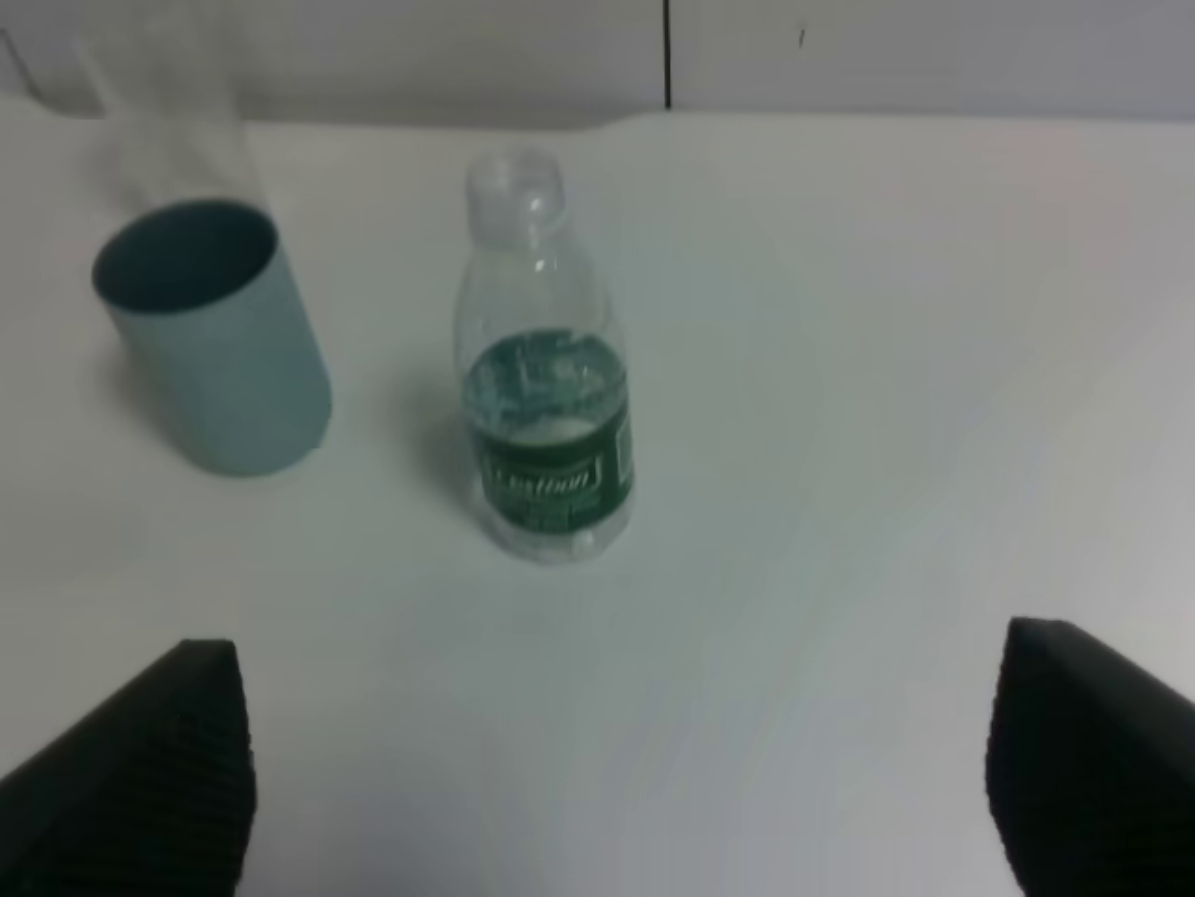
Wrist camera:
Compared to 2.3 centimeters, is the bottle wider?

yes

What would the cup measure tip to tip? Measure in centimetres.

11.4

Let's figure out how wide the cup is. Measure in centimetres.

6.6

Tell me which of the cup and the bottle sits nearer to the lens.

bottle

